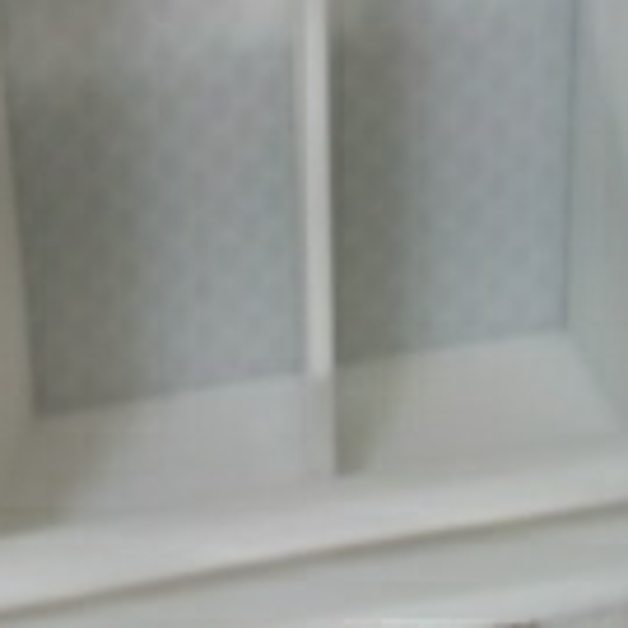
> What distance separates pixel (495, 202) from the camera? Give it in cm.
16.9 centimetres.
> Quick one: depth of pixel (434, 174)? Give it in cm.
It's about 16.6 centimetres away.
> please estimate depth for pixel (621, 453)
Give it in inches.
Around 5.0 inches.
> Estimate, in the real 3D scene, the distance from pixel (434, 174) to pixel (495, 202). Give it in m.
approx 0.015 metres
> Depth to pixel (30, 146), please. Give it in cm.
It's roughly 15.5 centimetres from the lens.
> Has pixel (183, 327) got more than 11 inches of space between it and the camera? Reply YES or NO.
NO
